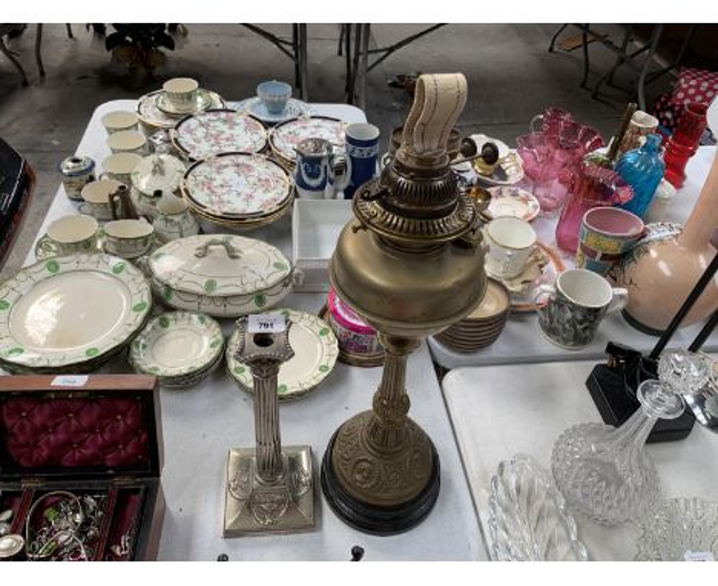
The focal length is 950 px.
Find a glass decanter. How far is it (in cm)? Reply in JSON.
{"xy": [620, 453], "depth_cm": 113.3}
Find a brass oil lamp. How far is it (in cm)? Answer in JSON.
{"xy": [404, 304], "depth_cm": 92.6}
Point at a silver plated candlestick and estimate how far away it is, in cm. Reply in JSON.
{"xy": [267, 464], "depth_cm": 111.2}
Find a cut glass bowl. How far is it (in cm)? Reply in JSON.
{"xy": [530, 516], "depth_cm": 110.0}
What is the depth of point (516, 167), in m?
1.690
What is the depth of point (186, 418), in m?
1.211
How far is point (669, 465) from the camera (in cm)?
120.1
